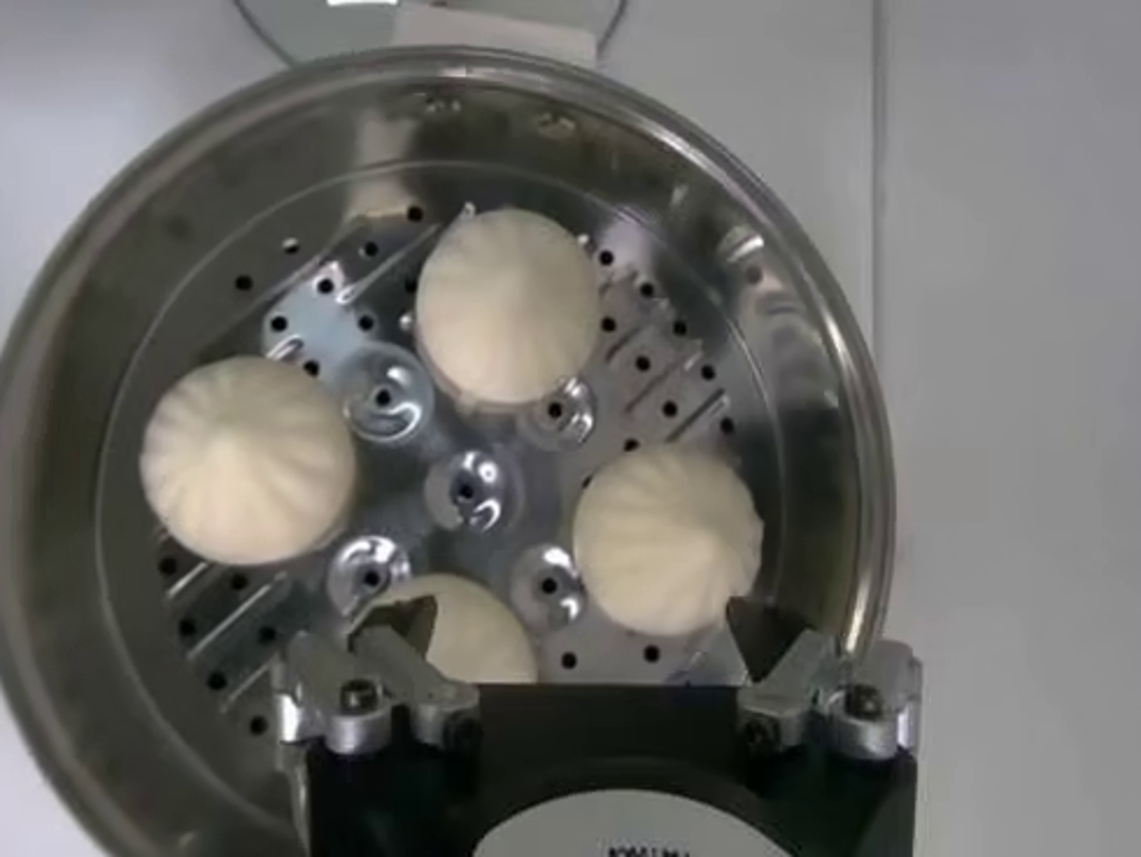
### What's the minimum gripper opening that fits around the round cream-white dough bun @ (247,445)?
7.1 cm.

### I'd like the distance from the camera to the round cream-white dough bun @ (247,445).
25.9 cm.

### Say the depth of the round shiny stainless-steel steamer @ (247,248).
31.7 cm.

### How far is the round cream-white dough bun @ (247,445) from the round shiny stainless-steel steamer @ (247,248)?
10.3 cm.

